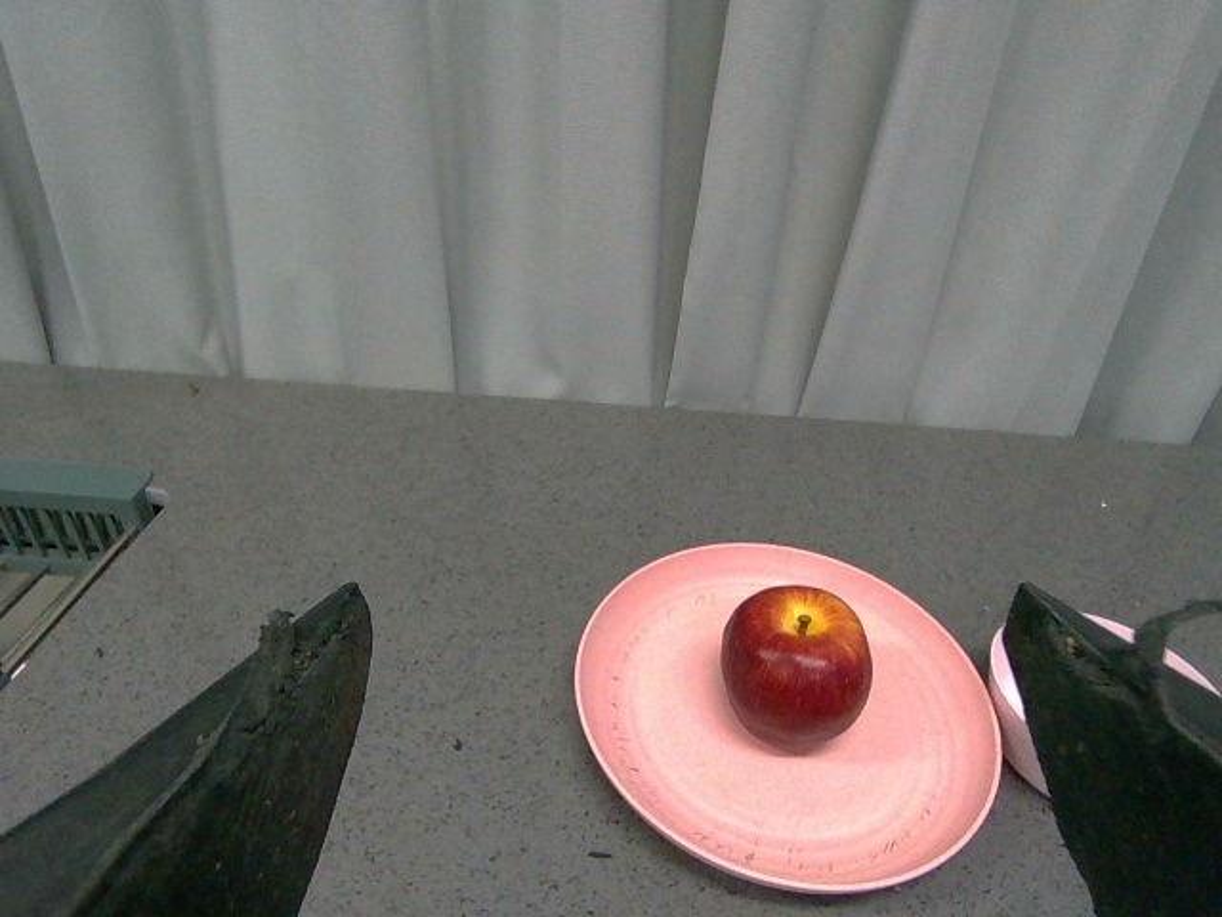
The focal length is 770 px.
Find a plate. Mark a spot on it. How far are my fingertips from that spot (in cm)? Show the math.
Where the fingertips would meet: at (687, 608), depth ≈ 10.2 cm
Plate: at (871, 810), depth ≈ 37.8 cm
Ahead = object depth − fingertip depth = 37.8 − 10.2 = 27.6 cm
Right of the fingertips ≈ 12.0 cm
Down from the fingertips ≈ 15.2 cm
Distance = √(ahead² + right² + down²) = √(27.6² + 12.0² + 15.2²) = 33.7 cm
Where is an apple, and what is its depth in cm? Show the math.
Position in the image: (795, 648)
Edges: (796, 585), (796, 751)
Apparent size = 751 − 585 = 166 px
True size ≈ 8.4 cm
Depth = focal length × true size ÷ apparent size = 770 × 8.4 ÷ 166 = 39.0 cm
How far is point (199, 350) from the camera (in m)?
0.724
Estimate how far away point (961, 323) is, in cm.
66.9
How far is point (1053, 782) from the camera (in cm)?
8.9
